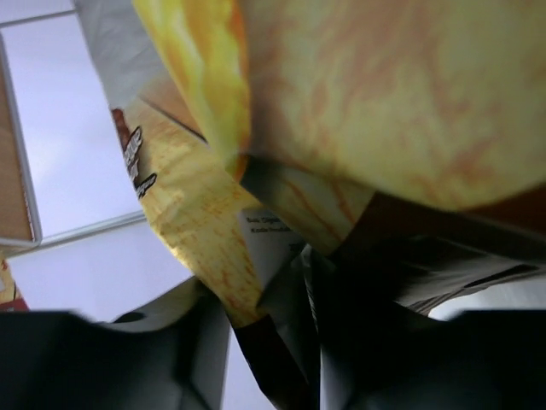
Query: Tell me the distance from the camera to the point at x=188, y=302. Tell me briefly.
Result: 8.3 centimetres.
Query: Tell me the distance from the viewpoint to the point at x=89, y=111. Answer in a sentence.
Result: It's about 52.2 centimetres away.
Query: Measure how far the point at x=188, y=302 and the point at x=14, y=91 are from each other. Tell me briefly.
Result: Approximately 30.4 centimetres.
